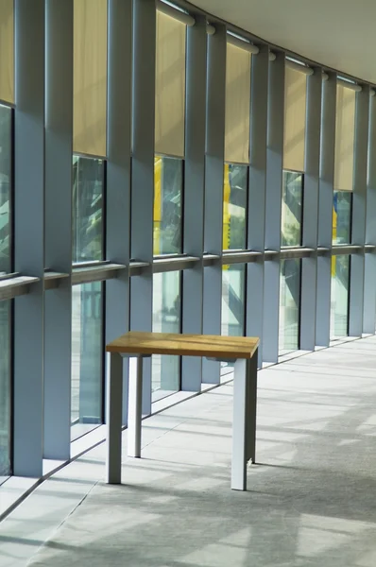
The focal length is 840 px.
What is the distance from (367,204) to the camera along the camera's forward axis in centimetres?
1441

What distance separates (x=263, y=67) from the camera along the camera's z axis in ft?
34.4

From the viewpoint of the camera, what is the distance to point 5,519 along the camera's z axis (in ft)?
16.7

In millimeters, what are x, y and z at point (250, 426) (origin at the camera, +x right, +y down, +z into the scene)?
(490, 1116, 6547)

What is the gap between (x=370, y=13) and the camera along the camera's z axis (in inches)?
342

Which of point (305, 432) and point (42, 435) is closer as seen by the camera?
point (42, 435)

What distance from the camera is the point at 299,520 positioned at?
5254mm

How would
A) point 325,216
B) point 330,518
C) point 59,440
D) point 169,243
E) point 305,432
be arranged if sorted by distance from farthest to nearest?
1. point 325,216
2. point 169,243
3. point 305,432
4. point 59,440
5. point 330,518

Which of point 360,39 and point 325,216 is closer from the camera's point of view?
point 360,39

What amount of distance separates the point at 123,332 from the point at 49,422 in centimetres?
145

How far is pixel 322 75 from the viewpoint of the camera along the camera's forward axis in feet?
40.2

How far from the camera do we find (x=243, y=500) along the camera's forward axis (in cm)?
562

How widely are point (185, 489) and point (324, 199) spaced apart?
7692 millimetres

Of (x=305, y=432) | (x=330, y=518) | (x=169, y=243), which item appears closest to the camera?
(x=330, y=518)

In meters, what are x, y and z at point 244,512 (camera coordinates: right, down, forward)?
(0.36, 1.46, 5.37)

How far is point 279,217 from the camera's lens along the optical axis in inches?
440

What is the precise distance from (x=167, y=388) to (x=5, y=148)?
4.01 meters

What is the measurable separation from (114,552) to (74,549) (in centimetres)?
23

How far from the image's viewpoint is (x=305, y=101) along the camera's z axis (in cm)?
1205

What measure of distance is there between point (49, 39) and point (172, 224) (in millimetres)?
3282

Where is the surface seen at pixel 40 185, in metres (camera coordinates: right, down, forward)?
(-1.00, -0.66, 5.65)

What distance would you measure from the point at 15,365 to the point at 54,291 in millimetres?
692

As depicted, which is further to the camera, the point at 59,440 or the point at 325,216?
the point at 325,216
